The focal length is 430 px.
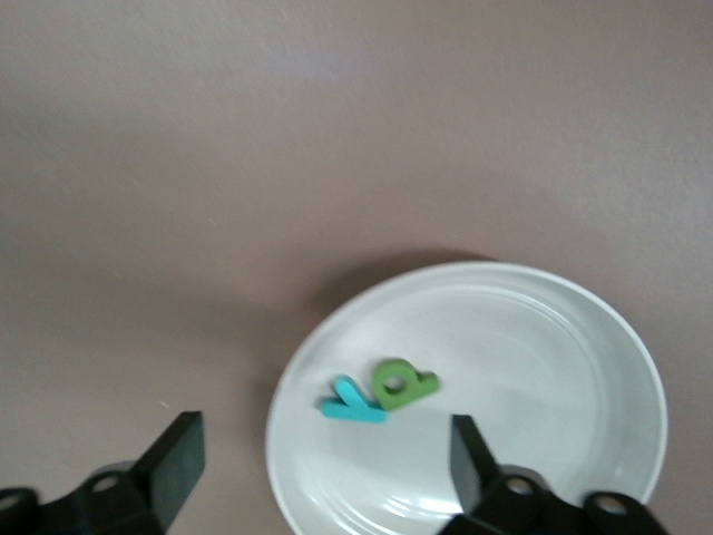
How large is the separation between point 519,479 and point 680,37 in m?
0.21

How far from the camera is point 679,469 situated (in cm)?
24.5

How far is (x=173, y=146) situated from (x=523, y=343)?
197 mm

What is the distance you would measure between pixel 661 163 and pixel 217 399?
10.02 inches

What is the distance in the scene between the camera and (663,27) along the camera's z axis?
0.19 metres

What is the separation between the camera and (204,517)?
0.25 m

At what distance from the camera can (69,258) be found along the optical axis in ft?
0.70

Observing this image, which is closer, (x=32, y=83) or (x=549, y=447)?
(x=32, y=83)

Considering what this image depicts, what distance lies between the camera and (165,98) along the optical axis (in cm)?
19.7

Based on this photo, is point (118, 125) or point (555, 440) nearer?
point (118, 125)

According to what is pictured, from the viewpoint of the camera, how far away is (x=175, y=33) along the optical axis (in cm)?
19.0

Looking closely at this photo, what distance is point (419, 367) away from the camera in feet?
0.73

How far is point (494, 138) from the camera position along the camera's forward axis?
0.20 meters

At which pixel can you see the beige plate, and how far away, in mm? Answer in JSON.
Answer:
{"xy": [579, 336], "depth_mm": 213}

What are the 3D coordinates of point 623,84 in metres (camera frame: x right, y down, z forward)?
(0.121, -0.085, 0.196)

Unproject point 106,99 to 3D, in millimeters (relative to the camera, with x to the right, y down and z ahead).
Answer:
(-116, -78, 197)

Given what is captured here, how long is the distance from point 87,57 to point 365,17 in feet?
0.41
